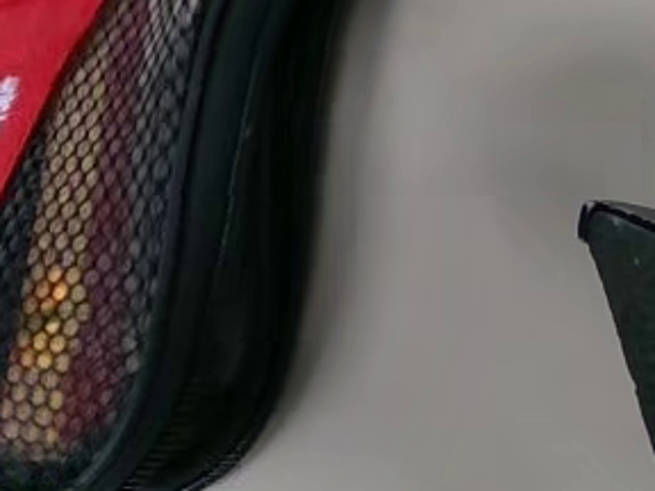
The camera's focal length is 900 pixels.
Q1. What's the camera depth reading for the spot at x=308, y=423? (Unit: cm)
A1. The z-distance from the camera to the spot at x=308, y=423 is 17.0 cm.

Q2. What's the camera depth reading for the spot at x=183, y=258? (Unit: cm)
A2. The z-distance from the camera to the spot at x=183, y=258 is 15.9 cm.

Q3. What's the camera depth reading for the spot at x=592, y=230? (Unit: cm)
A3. The z-distance from the camera to the spot at x=592, y=230 is 11.1 cm.

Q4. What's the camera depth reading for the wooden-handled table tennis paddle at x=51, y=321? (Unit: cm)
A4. The z-distance from the camera to the wooden-handled table tennis paddle at x=51, y=321 is 16.9 cm.

